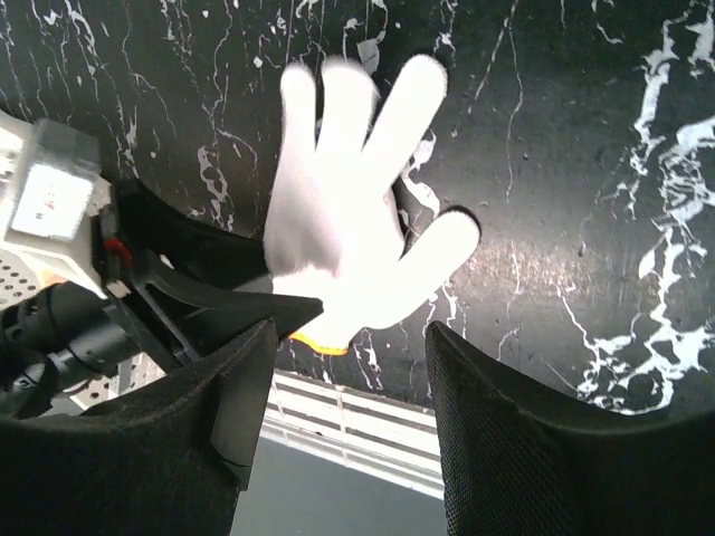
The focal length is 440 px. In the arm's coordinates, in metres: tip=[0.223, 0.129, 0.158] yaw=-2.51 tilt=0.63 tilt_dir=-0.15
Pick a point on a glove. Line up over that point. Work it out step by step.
Glove: pixel (333, 239)
Where the gripper would land: (464, 216)
Offset right in the image ≈ -0.084 m
Offset up in the image ≈ -0.024 m
Image right, in the arm's axes = (cos(yaw), sin(yaw)) = (cos(-2.51), sin(-2.51)) = (-0.807, -0.590)
Image up, in the arm's axes = (-sin(yaw), cos(yaw)) = (0.590, -0.807)
Move = offset right * image right + offset up * image up = -0.084 * (-0.807, -0.590) + (-0.024) * (0.590, -0.807) = (0.054, 0.069) m
Goal = tip + move = (0.223, 0.129) + (0.054, 0.069) = (0.277, 0.198) m
Distance to move = sqrt(0.054^2 + 0.069^2) = 0.088 m
Lined up before moving (within 0.02 m)? 0.088 >= 0.02, so no
